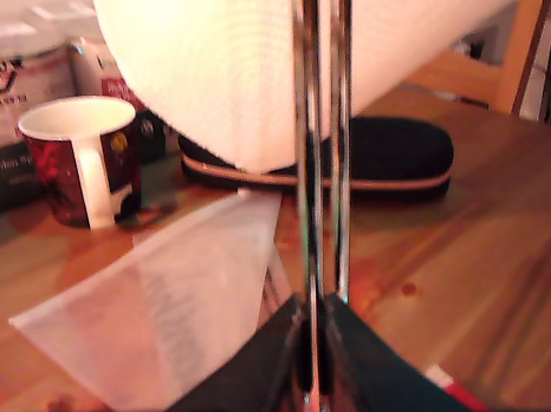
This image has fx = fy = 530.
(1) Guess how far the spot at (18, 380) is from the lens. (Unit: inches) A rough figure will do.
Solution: 11 inches
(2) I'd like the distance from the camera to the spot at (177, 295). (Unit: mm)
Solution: 345 millimeters
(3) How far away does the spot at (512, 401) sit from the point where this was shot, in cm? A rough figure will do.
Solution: 27 centimeters
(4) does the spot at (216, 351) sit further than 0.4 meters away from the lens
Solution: no
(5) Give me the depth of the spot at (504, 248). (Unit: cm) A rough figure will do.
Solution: 38 centimeters
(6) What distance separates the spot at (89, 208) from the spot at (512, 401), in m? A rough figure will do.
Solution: 0.31 meters
